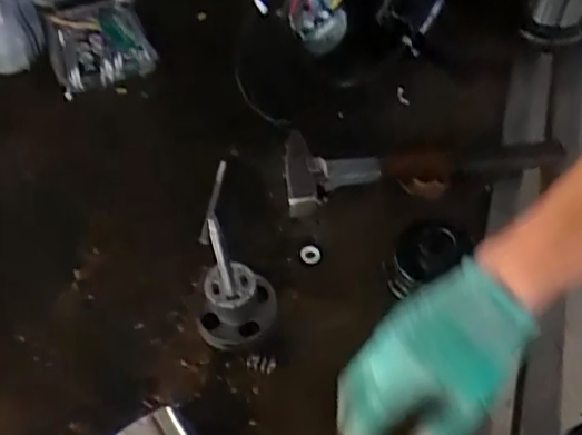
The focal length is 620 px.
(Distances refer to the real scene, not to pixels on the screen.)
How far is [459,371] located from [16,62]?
796 mm

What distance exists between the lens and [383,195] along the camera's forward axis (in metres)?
0.747

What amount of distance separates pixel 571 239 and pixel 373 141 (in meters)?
0.475

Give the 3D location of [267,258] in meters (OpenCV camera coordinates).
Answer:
(-0.028, 0.050, 0.752)

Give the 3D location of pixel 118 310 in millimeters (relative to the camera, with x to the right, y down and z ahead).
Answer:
(-190, 103, 685)

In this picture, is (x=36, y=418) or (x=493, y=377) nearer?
(x=493, y=377)

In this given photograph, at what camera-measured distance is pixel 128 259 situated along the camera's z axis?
722mm

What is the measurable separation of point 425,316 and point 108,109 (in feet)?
2.011

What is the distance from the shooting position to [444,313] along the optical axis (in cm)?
45.0

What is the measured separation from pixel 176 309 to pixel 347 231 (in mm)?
215

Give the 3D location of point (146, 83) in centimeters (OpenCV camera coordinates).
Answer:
(-20.4, -18.9, 87.6)

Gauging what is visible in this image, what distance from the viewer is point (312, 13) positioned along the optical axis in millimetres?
869

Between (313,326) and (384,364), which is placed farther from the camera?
(313,326)

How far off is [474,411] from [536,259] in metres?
0.116

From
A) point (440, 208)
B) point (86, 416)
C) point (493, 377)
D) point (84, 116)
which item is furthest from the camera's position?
point (84, 116)

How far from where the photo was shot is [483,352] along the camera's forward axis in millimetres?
424

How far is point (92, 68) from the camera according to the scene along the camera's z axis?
0.906 m

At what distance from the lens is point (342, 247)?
0.720m

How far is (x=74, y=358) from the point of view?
0.648 m

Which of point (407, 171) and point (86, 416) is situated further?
point (407, 171)

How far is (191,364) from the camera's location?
65.5 cm

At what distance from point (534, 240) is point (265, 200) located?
1.252 ft

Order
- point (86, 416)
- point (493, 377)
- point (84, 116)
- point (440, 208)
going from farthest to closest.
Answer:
point (84, 116) > point (440, 208) > point (86, 416) > point (493, 377)
